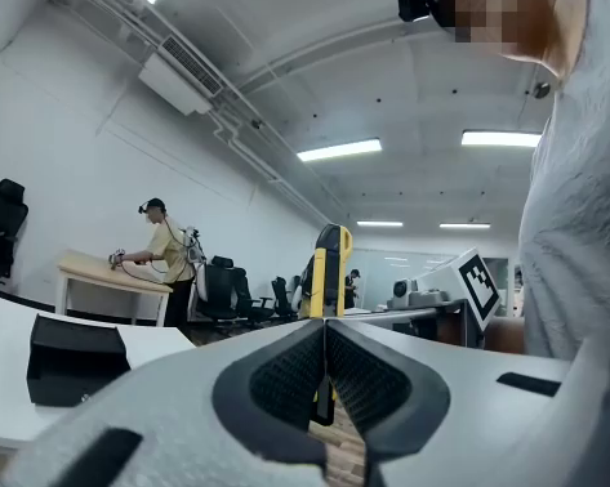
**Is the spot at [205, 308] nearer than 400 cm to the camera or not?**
yes

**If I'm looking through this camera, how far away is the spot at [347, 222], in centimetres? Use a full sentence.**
Looking through the camera, the spot at [347, 222] is about 586.6 cm away.

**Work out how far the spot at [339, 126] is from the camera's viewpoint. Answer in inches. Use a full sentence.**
In this image, the depth of the spot at [339, 126] is roughly 109.0 in.

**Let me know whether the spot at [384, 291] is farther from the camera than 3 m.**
yes

